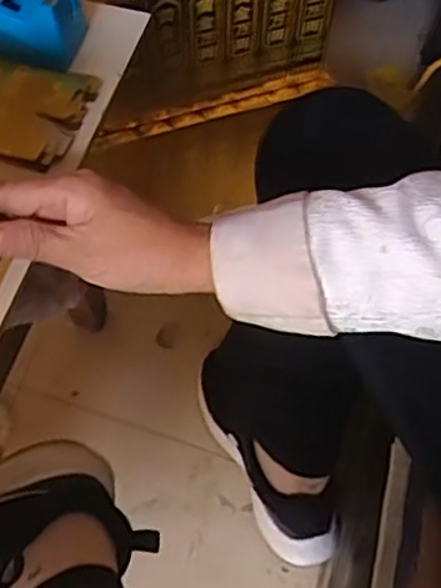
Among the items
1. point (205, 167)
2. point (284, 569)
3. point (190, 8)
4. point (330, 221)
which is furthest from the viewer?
point (205, 167)

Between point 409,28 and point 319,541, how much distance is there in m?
0.893

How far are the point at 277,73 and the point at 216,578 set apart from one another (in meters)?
0.601

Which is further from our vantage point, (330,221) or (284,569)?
(284,569)

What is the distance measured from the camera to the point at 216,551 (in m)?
0.894

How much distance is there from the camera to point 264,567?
2.898ft

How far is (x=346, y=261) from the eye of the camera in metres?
0.410

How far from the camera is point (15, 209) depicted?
0.411m

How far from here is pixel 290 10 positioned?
76.7 cm

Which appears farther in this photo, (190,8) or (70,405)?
(70,405)

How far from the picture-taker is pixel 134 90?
0.825 metres

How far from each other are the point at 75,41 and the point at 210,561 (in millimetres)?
626

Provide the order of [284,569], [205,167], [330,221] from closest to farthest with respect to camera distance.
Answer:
[330,221]
[284,569]
[205,167]

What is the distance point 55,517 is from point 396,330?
0.275m

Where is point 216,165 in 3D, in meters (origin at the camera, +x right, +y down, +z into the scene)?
(-0.006, -0.180, 0.972)

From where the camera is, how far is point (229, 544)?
2.943 feet

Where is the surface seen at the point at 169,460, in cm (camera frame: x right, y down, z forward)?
(-6.7, 20.2, 93.5)

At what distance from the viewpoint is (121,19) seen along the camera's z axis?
0.555 meters

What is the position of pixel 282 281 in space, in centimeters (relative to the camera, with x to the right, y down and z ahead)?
(3.5, -0.9, 42.0)

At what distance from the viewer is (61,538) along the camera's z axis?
1.662 feet

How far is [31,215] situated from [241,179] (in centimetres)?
62.8

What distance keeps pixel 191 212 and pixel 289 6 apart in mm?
373
